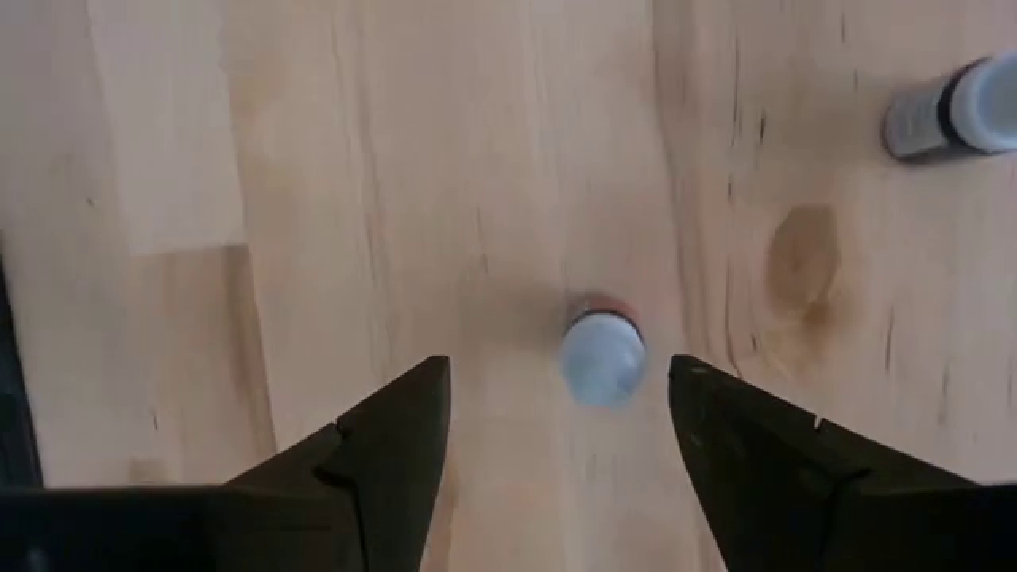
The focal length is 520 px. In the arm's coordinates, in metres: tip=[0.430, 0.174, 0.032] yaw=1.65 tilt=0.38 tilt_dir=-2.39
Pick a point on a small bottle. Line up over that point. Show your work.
Small bottle: at (951, 118)
Going straight down, the gripper lands at: (567, 374)
Error right in the image ≈ 0.071 m
Error up in the image ≈ 0.052 m
Image right, in the arm's axes = (cos(yaw), sin(yaw)) = (cos(1.65), sin(1.65)) = (-0.079, 0.997)
Image up, in the arm's axes = (-sin(yaw), cos(yaw)) = (-0.997, -0.079)
Move = error right × image right + error up × image up = 0.071 × (-0.079, 0.997) + 0.052 × (-0.997, -0.079) = (-0.057, 0.067) m
New position = tip + move = (0.430, 0.174) + (-0.057, 0.067) = (0.373, 0.241) m
Length of the move = √((-0.057)² + 0.067²) = 0.088 m
Lined up before moving (within 0.02 m)? 0.088 ≥ 0.02, so no
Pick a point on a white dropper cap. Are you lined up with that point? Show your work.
White dropper cap: at (982, 105)
Going straight down, the gripper lands at: (567, 374)
Error right in the image ≈ 0.073 m
Error up in the image ≈ 0.052 m
Image right, in the arm's axes = (cos(yaw), sin(yaw)) = (cos(1.65), sin(1.65)) = (-0.079, 0.997)
Image up, in the arm's axes = (-sin(yaw), cos(yaw)) = (-0.997, -0.079)
Move = error right × image right + error up × image up = 0.073 × (-0.079, 0.997) + 0.052 × (-0.997, -0.079) = (-0.058, 0.069) m
New position = tip + move = (0.430, 0.174) + (-0.058, 0.069) = (0.372, 0.243) m
Length of the move = √((-0.058)² + 0.069²) = 0.090 m
Lined up (within 0.02 m)? 0.090 ≥ 0.02, so no
